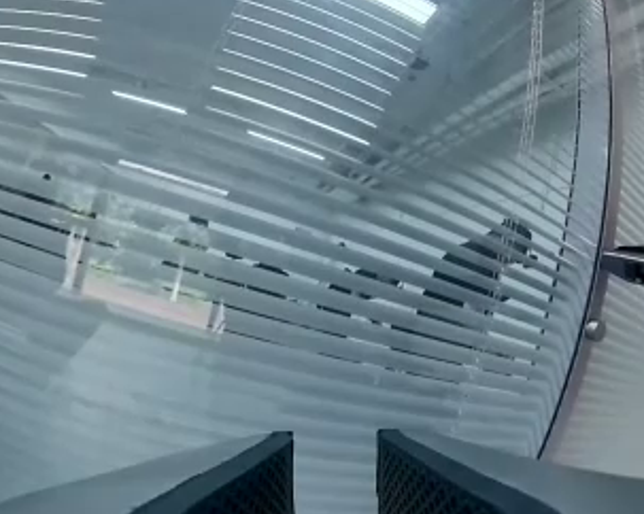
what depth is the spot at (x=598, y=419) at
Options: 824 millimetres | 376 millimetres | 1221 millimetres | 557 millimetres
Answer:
376 millimetres
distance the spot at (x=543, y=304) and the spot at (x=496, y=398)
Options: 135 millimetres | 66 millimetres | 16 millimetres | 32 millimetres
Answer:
135 millimetres
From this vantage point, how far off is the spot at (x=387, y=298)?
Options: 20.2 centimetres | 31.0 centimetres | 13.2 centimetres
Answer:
31.0 centimetres
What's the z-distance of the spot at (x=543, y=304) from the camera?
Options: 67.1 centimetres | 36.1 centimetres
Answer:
36.1 centimetres
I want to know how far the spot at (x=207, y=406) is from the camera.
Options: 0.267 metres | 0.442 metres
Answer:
0.267 metres
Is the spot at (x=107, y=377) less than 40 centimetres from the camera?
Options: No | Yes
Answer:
Yes
